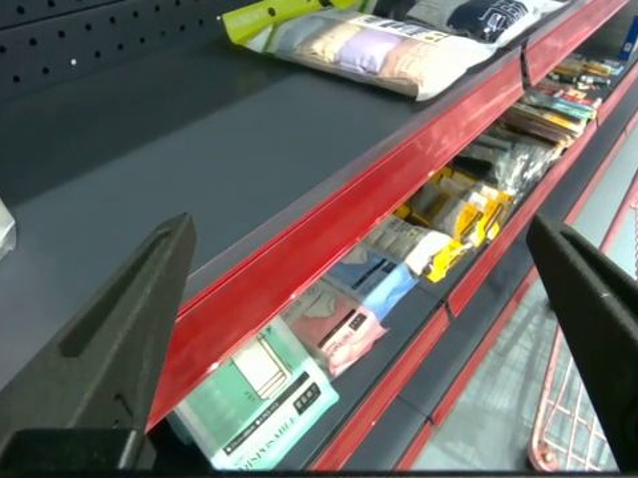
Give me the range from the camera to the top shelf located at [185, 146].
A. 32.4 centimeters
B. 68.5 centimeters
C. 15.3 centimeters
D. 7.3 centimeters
A.
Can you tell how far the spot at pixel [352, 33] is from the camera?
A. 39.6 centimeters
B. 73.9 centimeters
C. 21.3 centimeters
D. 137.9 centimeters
A.
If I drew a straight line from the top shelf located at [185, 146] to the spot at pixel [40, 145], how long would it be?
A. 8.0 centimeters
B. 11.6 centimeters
B.
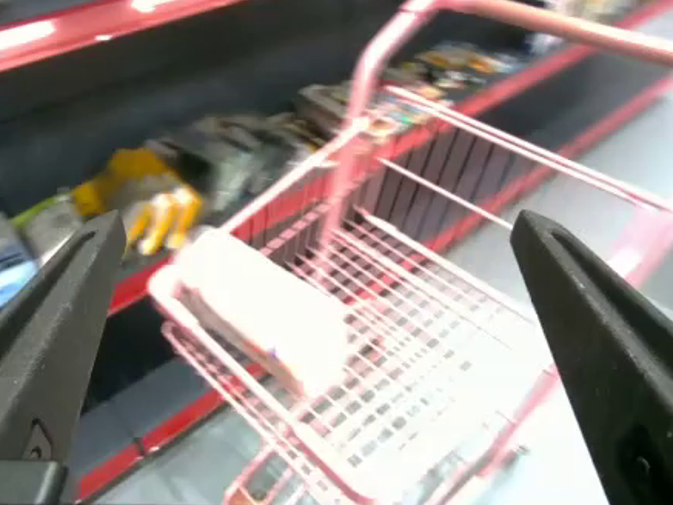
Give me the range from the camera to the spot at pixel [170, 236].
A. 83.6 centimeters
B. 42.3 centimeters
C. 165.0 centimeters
A.
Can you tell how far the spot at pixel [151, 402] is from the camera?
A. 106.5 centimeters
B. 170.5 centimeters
A.
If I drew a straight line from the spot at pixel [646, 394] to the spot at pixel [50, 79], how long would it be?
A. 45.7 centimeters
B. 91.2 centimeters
B.
